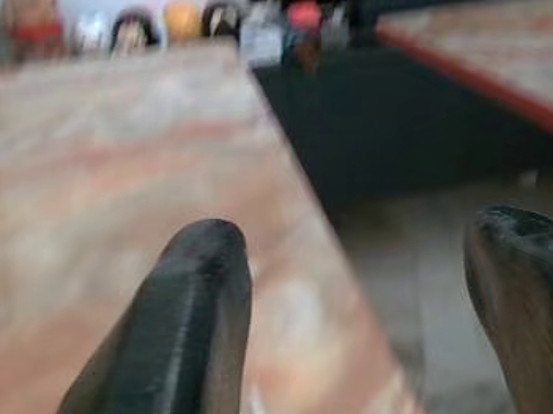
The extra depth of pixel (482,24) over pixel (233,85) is eleven centimetres.
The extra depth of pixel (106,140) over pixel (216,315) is forty-one centimetres.
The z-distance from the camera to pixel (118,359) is seven centimetres.
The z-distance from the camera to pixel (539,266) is eight centimetres.
